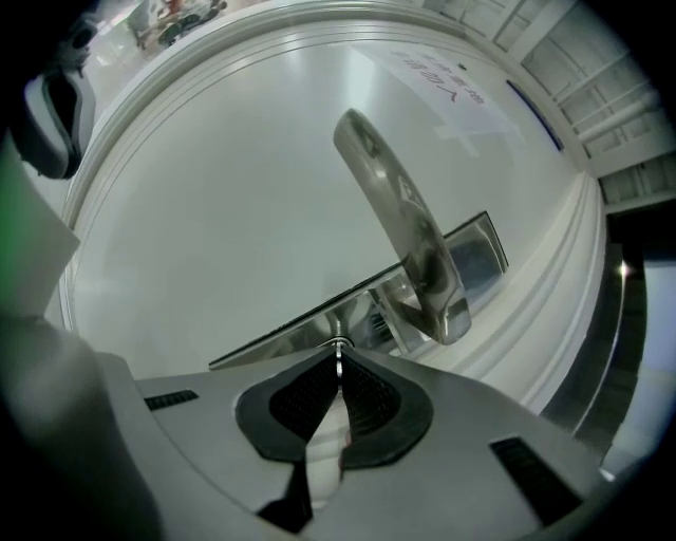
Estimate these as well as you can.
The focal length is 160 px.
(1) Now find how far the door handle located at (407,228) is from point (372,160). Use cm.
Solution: I get 3.6 cm.
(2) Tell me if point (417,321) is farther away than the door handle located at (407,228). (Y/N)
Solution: Y
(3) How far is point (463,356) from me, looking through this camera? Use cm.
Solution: Maybe 9.9 cm.
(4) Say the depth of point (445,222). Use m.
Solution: Approximately 0.132 m.
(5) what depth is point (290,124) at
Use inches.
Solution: Its depth is about 5.4 in.
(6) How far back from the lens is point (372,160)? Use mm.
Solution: 65 mm or so.
